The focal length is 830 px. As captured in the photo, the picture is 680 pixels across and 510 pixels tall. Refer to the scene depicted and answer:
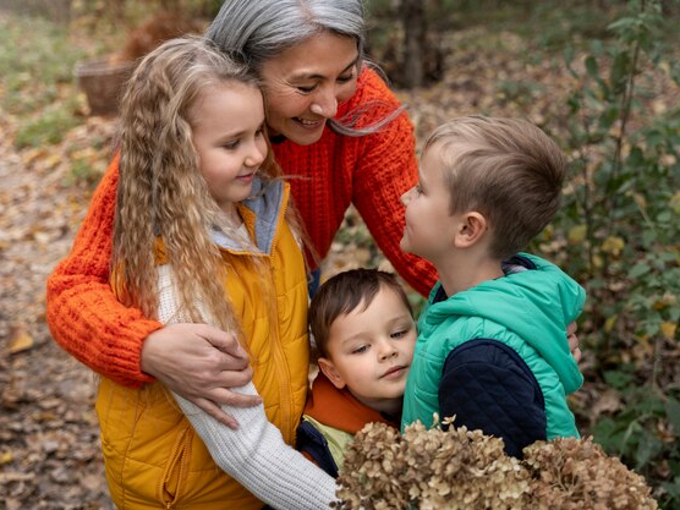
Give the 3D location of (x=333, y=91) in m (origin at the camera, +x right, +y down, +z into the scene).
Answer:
(-0.02, -0.46, 2.32)

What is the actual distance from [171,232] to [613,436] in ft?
6.03

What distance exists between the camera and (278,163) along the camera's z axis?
2.50 m

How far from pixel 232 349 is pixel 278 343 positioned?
0.82ft

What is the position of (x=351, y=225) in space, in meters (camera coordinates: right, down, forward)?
(0.08, -0.19, 5.39)

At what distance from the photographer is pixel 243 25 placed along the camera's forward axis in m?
2.24

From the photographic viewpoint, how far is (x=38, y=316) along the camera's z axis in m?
5.06

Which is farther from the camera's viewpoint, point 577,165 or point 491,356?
point 577,165

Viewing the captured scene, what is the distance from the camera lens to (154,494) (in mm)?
2163

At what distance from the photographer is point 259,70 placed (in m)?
2.25

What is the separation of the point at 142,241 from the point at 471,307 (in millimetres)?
831

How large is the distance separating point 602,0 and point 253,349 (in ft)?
29.0

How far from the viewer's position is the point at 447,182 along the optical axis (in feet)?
6.62

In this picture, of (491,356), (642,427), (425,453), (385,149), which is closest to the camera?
(425,453)

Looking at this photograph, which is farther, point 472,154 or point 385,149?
point 385,149

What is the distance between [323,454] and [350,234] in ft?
8.53

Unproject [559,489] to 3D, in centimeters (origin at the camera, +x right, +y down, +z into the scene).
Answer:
(38, 41, 145)

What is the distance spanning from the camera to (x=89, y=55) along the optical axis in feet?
34.9

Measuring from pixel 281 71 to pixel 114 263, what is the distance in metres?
0.68

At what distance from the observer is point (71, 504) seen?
3459mm

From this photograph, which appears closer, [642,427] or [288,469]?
[288,469]

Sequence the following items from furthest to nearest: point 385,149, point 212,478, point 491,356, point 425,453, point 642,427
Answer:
point 642,427
point 385,149
point 212,478
point 491,356
point 425,453

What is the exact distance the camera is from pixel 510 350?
6.08 ft
